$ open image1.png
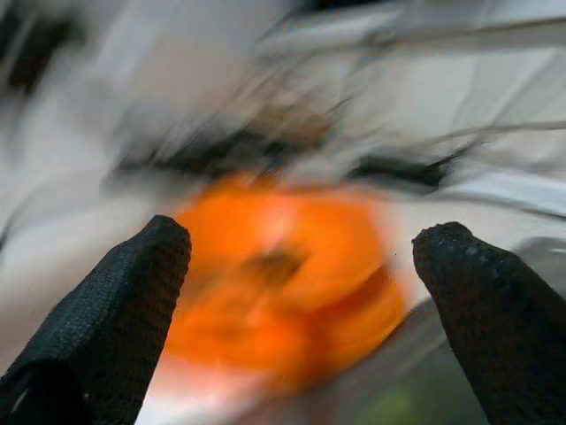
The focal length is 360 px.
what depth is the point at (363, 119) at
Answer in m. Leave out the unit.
0.605

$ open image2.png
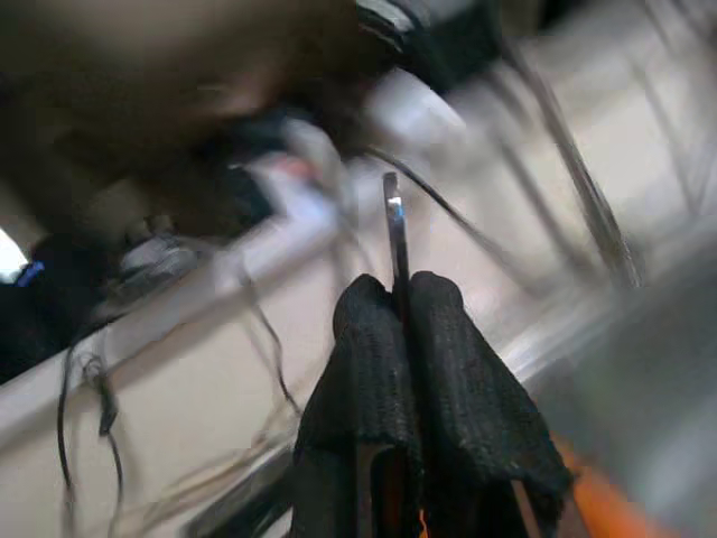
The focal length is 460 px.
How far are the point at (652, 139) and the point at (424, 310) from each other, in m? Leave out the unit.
0.619

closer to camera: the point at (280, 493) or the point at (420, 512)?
point at (420, 512)

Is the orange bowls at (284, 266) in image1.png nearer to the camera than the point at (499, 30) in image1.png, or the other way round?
orange bowls at (284, 266) in image1.png

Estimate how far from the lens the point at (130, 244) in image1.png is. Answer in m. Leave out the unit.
0.080

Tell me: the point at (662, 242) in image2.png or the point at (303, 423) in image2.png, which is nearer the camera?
point at (303, 423) in image2.png

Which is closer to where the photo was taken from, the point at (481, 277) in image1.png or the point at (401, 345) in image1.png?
point at (481, 277) in image1.png

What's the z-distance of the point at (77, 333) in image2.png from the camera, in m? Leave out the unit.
0.453

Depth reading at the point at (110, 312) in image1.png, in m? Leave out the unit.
0.061

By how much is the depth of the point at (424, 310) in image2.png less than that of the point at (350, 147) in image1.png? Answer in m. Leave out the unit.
0.551

